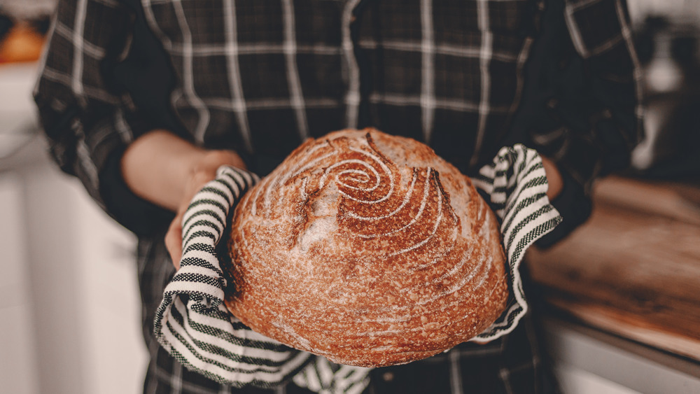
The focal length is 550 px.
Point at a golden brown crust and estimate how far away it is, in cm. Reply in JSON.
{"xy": [366, 252], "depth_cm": 44.7}
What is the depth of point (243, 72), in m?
0.648
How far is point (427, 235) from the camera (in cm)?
46.1
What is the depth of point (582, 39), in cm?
64.5
